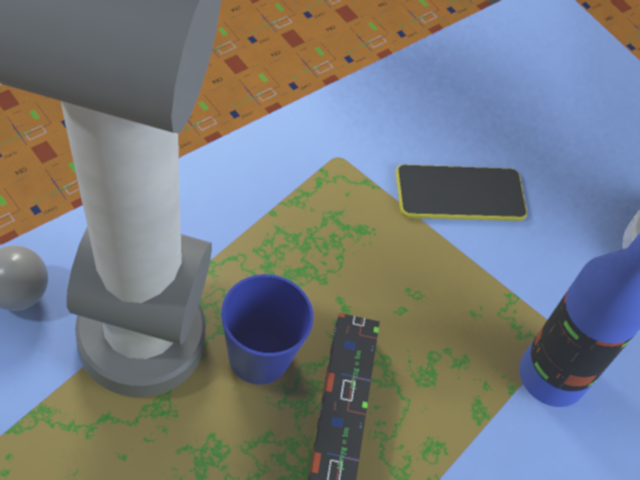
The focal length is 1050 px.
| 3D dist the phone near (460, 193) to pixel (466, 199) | 0.010 m |
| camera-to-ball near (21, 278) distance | 1.044 m |
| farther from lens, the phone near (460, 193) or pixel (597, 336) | the phone near (460, 193) |
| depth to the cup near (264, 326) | 1.108 m |
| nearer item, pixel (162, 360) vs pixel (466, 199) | pixel (162, 360) |
